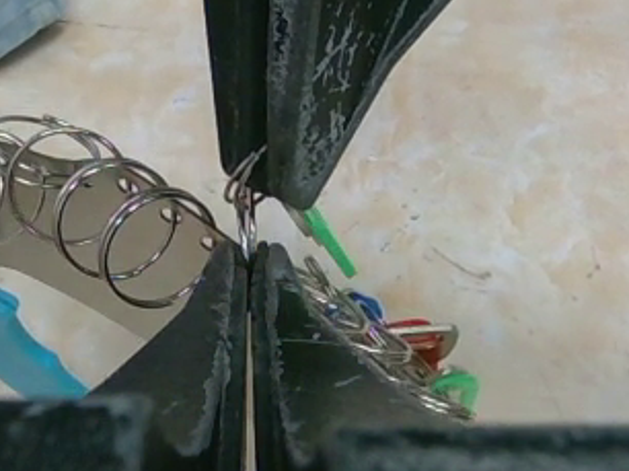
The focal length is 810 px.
<question>Tell me how far it is between pixel (x=371, y=200) and pixel (x=301, y=177). Measure in centimetres.</question>
<answer>Around 24.0 cm, point to point.</answer>
<question>What's the depth of pixel (x=490, y=295) in this frame (centimetres)?</question>
<answer>Its depth is about 32.8 cm.</answer>
<question>Do you think pixel (x=146, y=116) or pixel (x=533, y=400) is closer to the camera?</question>
<answer>Pixel (x=533, y=400), by the look of it.</answer>
<question>i need the depth for pixel (x=371, y=200)
Measure in centimetres.</question>
<answer>Roughly 36.2 cm.</answer>
